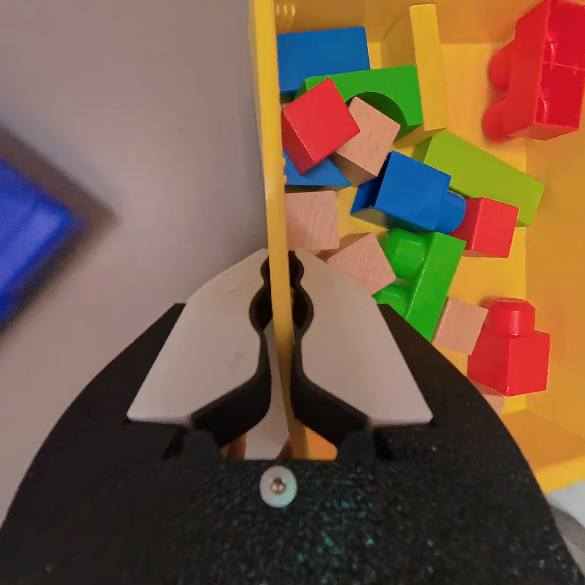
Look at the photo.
The yellow box at [263, 111] lies at roughly 0.087 m from the camera.
The spot at [156, 300] lies at roughly 0.221 m from the camera.
The large red studded brick at [542, 71] lies at roughly 0.158 m from the camera.
The red single-stud brick at [511, 350] lies at roughly 0.195 m from the camera.
